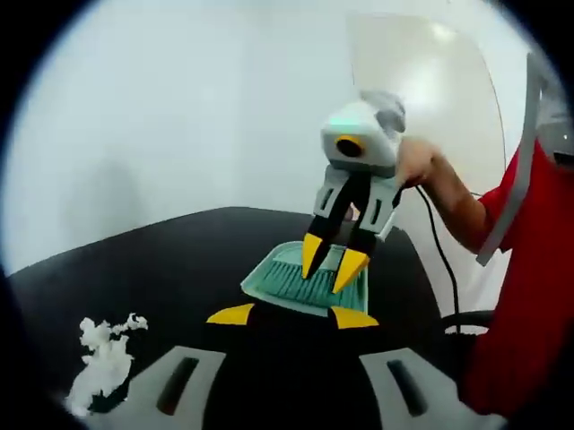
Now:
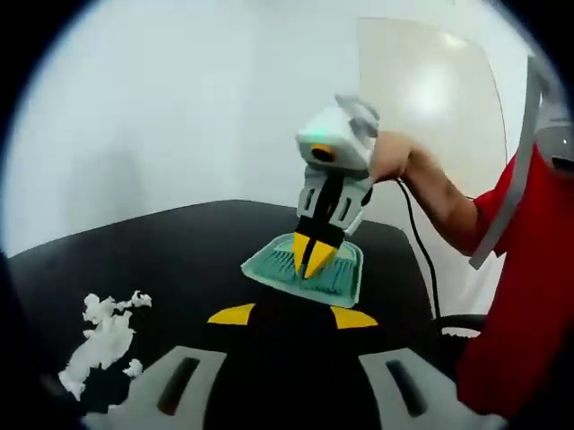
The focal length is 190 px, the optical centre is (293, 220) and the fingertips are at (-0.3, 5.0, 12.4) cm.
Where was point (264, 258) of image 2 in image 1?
[267, 271]
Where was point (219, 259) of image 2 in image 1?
[225, 265]
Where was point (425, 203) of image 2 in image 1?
[439, 202]
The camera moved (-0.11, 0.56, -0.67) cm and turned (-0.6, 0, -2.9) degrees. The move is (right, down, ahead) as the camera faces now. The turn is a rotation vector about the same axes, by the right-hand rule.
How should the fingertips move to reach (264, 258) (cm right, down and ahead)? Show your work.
Same point in image 1: (267, 271)
Lens distortion: small
With the camera's turn undone = (267, 271) rotated by (0.6, 0, 2.9) degrees = (265, 267)
Disparity in y = 267 - 258 = 9 px, too small to triangulate
Depth ~ 26.9 cm
Right of the camera ~ -4.3 cm
Down from the camera ~ 5.5 cm
Offset = (right, down, depth) - fingertips = (-4.3, 5.5, 26.9) - (-0.3, 5.0, 12.4) = (-4.0, 0.5, 14.5) cm
Would the fingertips close on that exact spot? no
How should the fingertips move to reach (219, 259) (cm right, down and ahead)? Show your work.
Same point in image 1: (225, 265)
Lens distortion: small
With the camera's turn undone = (225, 265) rotated by (0.6, 0, 2.9) degrees = (223, 259)
Disparity in x = 223 - 219 = 4 px, too small to triangulate
Depth ~ 27.0 cm
Right of the camera ~ -11.4 cm
Down from the camera ~ 5.9 cm
Offset = (right, down, depth) - fingertips = (-11.4, 5.9, 27.0) - (-0.3, 5.0, 12.4) = (-11.1, 0.9, 14.6) cm
Would the fingertips close on that exact spot? no
